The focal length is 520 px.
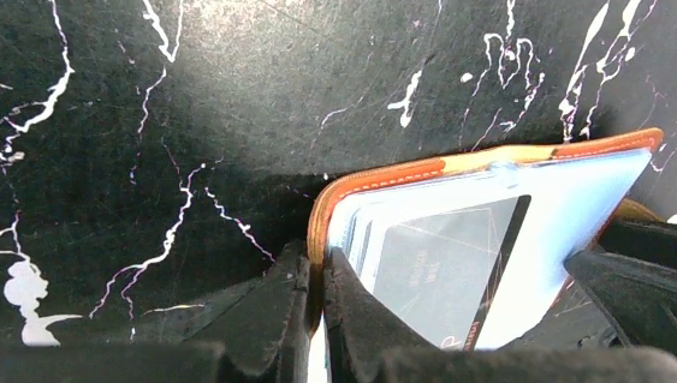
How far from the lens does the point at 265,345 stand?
76mm

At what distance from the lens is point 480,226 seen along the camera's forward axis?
0.547ft

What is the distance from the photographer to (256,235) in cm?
13.8

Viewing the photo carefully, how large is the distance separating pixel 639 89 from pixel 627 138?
0.74 inches

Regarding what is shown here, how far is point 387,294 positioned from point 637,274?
0.10m

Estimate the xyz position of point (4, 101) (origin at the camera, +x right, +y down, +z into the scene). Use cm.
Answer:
(-5.9, -1.6, 8.9)

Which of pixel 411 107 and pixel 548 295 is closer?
pixel 411 107

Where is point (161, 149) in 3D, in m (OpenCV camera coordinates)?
(-0.038, -0.009, 0.110)

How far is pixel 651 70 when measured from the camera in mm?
188

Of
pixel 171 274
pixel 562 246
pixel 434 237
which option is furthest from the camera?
pixel 562 246

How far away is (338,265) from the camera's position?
0.403 feet

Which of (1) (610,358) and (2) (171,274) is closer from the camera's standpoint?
(1) (610,358)

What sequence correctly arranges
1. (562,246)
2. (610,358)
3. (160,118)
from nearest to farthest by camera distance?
1. (610,358)
2. (160,118)
3. (562,246)

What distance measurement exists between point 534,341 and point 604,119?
5.84 inches

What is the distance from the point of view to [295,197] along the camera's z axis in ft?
0.45

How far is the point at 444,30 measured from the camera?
0.427 ft

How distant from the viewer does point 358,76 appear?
4.92 inches

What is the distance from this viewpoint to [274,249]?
0.476 ft

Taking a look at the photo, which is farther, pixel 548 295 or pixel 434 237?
pixel 548 295

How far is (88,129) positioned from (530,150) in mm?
131

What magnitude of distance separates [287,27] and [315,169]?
0.04 meters

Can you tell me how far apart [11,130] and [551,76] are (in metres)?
0.14

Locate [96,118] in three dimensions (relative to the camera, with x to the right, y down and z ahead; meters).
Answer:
(-0.047, -0.014, 0.099)
